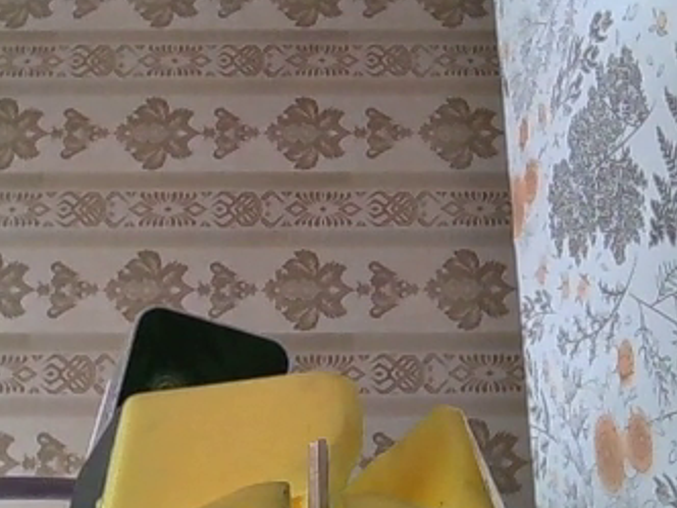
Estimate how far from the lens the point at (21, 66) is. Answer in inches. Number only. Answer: 28.1
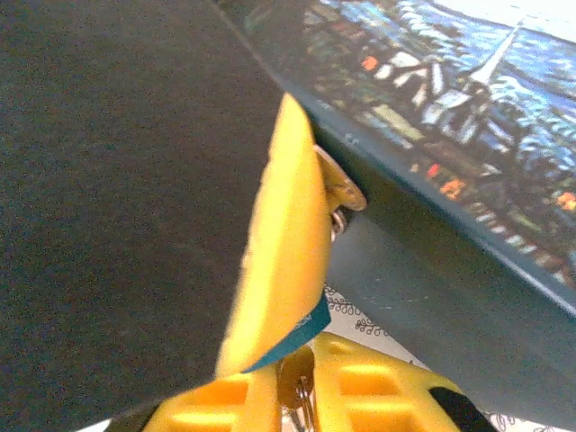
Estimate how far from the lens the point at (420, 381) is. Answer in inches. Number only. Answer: 2.6
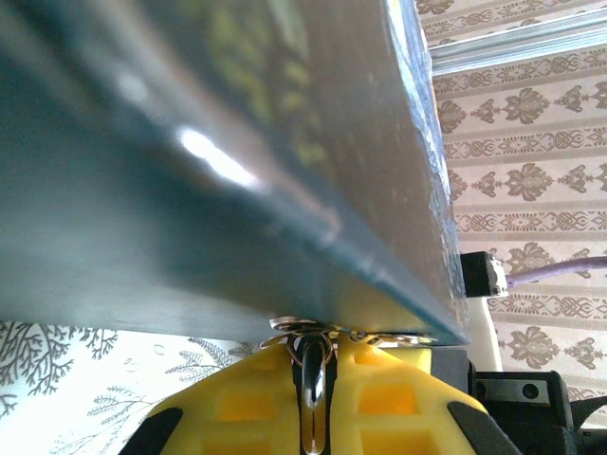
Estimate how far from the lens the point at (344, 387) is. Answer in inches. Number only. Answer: 2.7
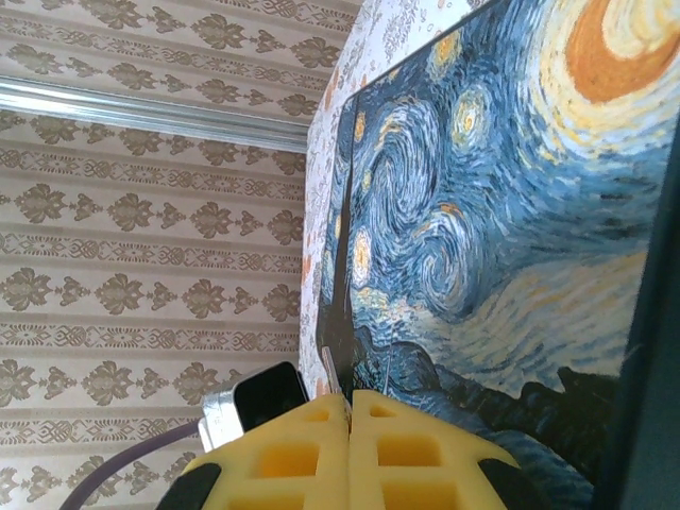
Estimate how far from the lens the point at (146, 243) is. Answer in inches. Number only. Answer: 28.0
